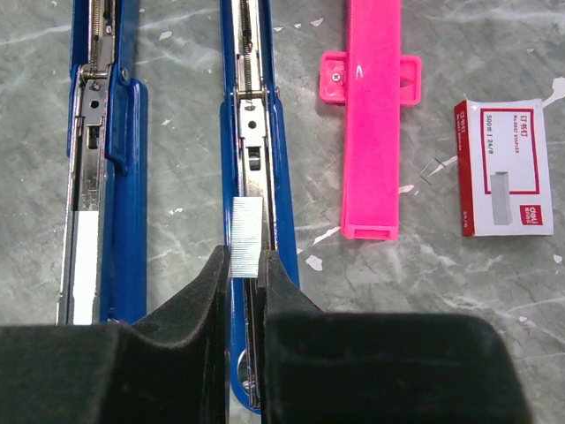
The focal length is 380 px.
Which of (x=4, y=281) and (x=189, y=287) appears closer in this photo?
(x=189, y=287)

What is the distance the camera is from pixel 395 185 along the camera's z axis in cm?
18.2

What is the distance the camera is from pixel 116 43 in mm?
179

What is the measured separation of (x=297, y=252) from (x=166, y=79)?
0.114 meters

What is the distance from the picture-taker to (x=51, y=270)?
186mm

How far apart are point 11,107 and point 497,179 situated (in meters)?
0.251

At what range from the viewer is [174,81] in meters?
0.200

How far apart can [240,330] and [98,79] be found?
0.134 m

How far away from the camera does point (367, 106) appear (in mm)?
185

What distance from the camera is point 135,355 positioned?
0.042 m

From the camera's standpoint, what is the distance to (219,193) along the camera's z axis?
0.194 metres

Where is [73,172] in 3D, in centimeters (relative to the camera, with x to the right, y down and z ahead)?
(-9.3, -1.7, 16.5)

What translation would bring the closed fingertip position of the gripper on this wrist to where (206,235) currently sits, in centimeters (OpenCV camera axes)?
(-2.6, -0.6, 4.2)

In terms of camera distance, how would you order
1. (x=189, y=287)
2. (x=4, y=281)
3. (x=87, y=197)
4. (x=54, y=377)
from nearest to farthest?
1. (x=54, y=377)
2. (x=189, y=287)
3. (x=87, y=197)
4. (x=4, y=281)

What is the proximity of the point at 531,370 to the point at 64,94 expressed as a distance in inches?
10.80

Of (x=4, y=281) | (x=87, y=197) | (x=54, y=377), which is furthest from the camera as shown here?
(x=4, y=281)

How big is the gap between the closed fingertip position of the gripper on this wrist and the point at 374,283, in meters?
0.074

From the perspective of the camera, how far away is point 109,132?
167 mm

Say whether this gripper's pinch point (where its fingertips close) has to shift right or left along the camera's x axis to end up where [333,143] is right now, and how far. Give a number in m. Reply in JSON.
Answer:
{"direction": "right", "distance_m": 0.038}

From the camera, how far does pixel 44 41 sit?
20.0 cm

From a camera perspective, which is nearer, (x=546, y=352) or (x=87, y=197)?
(x=87, y=197)

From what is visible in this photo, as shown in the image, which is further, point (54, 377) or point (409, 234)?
point (409, 234)

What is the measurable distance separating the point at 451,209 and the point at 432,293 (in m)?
0.043

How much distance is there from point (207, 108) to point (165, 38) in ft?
0.151

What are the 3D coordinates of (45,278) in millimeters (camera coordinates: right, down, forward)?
(-119, 33, 186)

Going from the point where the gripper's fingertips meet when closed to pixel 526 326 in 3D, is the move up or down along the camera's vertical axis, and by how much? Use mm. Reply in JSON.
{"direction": "down", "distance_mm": 38}

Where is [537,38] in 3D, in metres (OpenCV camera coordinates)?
(0.137, -0.093, 0.210)
